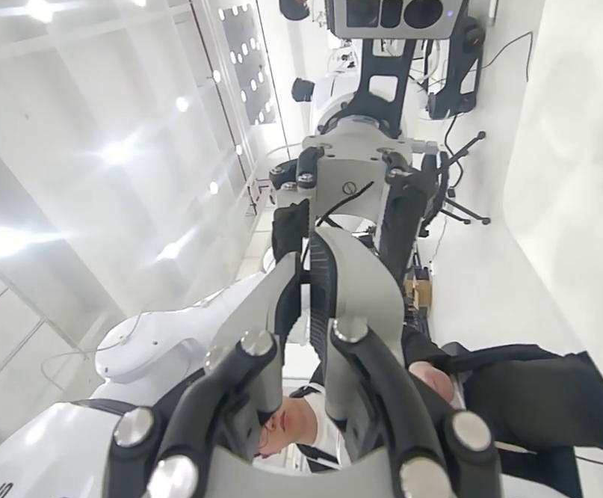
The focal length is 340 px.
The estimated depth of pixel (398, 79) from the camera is 22.4 cm.
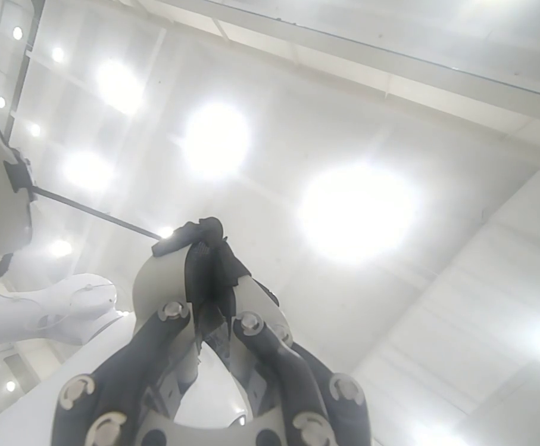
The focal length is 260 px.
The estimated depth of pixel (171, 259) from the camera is 10.3 cm.
